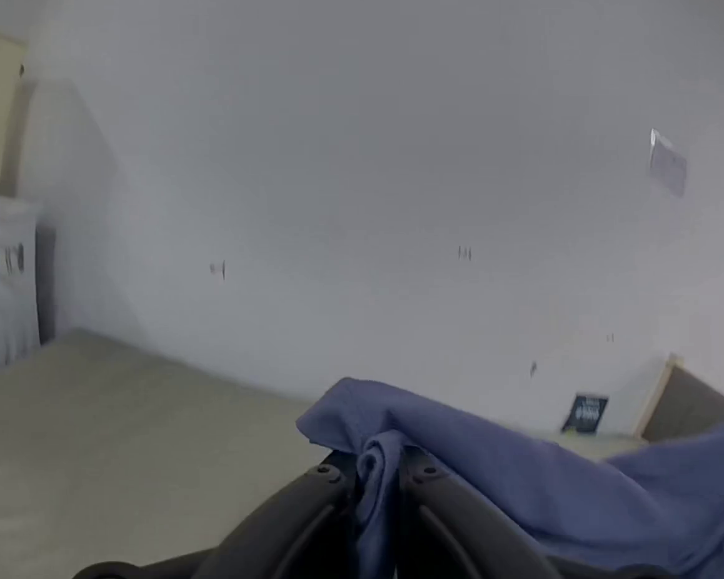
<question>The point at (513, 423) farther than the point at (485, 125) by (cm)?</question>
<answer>19.4</answer>
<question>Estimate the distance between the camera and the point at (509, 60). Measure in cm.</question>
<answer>79.8</answer>
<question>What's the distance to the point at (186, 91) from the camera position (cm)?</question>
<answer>81.0</answer>
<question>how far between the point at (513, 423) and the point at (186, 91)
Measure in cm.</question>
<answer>140.9</answer>
